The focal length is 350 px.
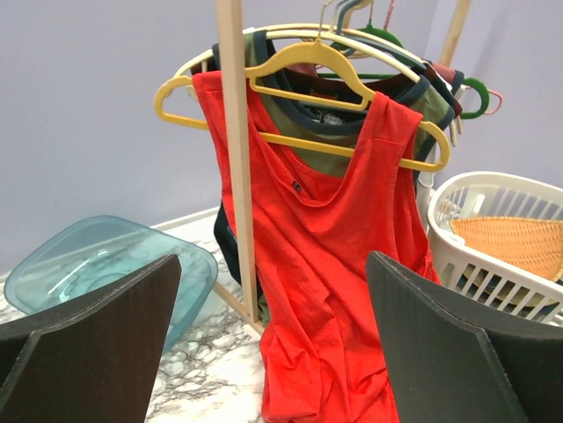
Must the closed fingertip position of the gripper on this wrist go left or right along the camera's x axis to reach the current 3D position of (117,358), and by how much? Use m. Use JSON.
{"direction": "left", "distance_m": 0.041}

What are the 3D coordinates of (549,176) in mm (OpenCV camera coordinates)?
(614, -90, 787)

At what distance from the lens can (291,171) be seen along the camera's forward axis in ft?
1.656

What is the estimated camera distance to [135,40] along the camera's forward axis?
60.9 centimetres

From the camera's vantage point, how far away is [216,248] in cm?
80.4

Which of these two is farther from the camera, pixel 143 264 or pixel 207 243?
pixel 207 243

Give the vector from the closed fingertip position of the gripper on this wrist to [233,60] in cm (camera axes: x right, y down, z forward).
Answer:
(-4.5, -17.7, 20.1)

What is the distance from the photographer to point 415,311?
0.296 ft

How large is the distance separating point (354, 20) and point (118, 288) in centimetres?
84.7

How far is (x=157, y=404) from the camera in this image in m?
0.543

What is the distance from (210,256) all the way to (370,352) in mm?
342

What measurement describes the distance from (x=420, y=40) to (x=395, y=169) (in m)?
0.651

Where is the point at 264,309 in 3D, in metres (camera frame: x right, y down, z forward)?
(-0.035, 0.166, 0.610)

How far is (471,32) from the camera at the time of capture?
2.755 feet

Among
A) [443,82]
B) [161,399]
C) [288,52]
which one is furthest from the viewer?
[161,399]

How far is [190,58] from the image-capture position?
67.2cm

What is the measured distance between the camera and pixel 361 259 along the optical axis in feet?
1.797

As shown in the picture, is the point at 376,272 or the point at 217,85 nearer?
the point at 376,272

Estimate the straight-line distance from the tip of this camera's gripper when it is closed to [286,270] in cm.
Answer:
39.1

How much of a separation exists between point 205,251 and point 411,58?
487 mm

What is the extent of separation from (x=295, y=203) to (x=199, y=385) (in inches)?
13.51

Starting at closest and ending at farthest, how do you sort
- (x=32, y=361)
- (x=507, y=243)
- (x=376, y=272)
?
(x=32, y=361), (x=376, y=272), (x=507, y=243)

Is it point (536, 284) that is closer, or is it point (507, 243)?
point (536, 284)

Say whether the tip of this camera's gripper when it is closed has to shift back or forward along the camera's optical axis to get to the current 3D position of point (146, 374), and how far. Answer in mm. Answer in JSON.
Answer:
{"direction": "back", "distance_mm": 34}

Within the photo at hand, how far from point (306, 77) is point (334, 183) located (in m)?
0.155

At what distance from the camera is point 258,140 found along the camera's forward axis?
47.2 centimetres

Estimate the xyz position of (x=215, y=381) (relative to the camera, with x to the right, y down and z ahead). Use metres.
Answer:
(-0.114, 0.276, 0.573)
